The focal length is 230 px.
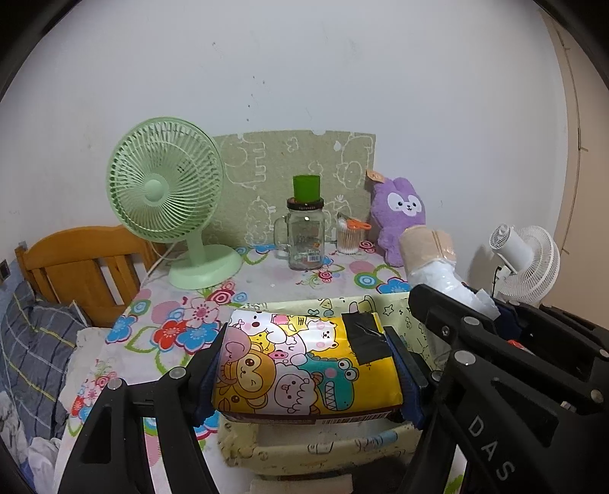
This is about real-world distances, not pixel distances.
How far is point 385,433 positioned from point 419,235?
0.130m

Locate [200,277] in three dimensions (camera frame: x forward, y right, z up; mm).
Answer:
(428, -210, -24)

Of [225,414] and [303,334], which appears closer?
[225,414]

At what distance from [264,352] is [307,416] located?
31mm

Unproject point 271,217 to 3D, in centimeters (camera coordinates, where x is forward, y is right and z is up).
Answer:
(56.5, -8.7, 11.8)

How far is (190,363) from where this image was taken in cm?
7.8

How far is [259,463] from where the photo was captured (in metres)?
0.102

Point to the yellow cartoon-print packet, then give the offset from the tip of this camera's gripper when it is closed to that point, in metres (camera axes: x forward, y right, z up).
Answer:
(305, 371), offset (-0.047, -0.001, -0.005)

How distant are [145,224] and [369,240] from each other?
1.695 feet

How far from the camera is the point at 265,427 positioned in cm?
19.3

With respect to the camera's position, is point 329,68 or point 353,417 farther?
point 329,68

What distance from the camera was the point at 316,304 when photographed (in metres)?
0.237

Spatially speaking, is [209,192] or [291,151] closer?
[209,192]

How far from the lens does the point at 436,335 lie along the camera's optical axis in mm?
88

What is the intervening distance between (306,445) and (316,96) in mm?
584

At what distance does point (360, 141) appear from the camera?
49.1 cm

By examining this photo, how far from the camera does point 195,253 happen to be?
1.480 ft

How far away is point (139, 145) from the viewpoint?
9.70 inches
